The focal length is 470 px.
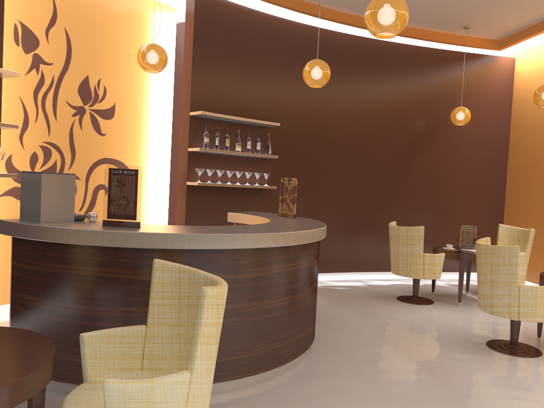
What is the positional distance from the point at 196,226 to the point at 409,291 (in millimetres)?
4291

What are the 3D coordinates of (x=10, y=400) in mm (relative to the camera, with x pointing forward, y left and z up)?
(1688, 937, -703)

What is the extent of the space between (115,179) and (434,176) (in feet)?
19.7

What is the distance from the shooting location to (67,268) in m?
3.01

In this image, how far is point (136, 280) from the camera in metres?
2.98

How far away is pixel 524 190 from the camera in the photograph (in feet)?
25.2

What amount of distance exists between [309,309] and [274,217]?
4.16 ft

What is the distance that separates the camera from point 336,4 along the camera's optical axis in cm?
661

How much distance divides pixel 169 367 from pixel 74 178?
1.64 metres

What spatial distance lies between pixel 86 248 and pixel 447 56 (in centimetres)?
686

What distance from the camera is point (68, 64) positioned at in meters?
5.41

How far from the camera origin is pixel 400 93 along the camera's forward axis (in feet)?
25.0

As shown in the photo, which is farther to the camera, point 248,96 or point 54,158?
point 248,96

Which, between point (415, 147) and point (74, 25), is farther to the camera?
point (415, 147)

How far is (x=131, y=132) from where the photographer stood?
20.1 ft

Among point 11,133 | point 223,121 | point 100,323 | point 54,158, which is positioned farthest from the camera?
point 223,121

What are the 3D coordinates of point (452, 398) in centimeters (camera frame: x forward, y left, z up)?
(331, -127, -137)

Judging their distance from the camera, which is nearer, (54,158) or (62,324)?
(62,324)

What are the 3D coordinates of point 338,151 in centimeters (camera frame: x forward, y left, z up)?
(728, -103, 82)

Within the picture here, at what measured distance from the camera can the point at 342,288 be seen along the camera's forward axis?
676 centimetres

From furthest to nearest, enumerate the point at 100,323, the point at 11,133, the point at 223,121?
the point at 223,121
the point at 11,133
the point at 100,323

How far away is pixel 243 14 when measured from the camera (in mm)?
6315

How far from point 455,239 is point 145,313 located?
20.8 ft
